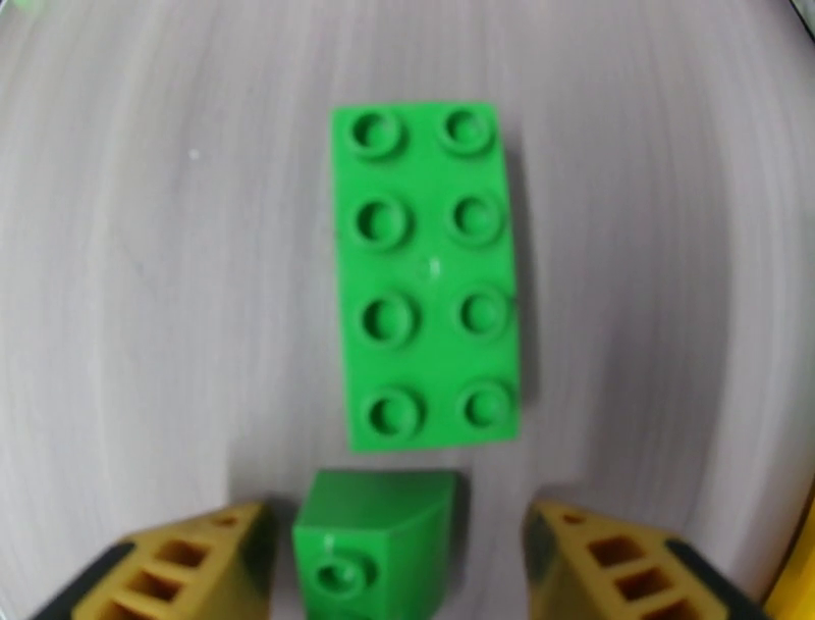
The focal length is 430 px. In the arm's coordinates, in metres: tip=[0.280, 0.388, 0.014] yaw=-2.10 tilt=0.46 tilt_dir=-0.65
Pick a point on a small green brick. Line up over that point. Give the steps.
Small green brick: at (372, 547)
Where the gripper would land: (414, 525)
Offset right in the image ≈ -0.009 m
Offset up in the image ≈ 0.011 m (measured parallel to the ground, though from here the point appears below the landing spot)
Image right, in the arm's axes = (cos(yaw), sin(yaw)) = (cos(-2.10), sin(-2.10)) = (-0.505, -0.863)
Image up, in the arm's axes = (-sin(yaw), cos(yaw)) = (0.863, -0.505)
Move = offset right · image right + offset up · image up = -0.009 · (-0.505, -0.863) + 0.011 · (0.863, -0.505) = (0.014, 0.002) m
Target = tip + move = (0.280, 0.388) + (0.014, 0.002) = (0.294, 0.390) m
Length of the move = √(0.014² + 0.002²) = 0.014 m
Lined up to begin with (within 0.02 m)? 0.014 < 0.02, so yes
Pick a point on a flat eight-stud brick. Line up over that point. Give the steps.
Flat eight-stud brick: at (428, 276)
Where the gripper would land: (414, 525)
Offset right in the image ≈ 0.001 m
Offset up in the image ≈ 0.055 m
Image right, in the arm's axes = (cos(yaw), sin(yaw)) = (cos(-2.10), sin(-2.10)) = (-0.505, -0.863)
Image up, in the arm's axes = (-sin(yaw), cos(yaw)) = (0.863, -0.505)
Move = offset right · image right + offset up · image up = 0.001 · (-0.505, -0.863) + 0.055 · (0.863, -0.505) = (0.047, -0.029) m
Target = tip + move = (0.280, 0.388) + (0.047, -0.029) = (0.327, 0.359) m
Length of the move = √(0.047² + (-0.029)²) = 0.055 m
Lined up to begin with (within 0.02 m)? 0.055 ≥ 0.02, so no
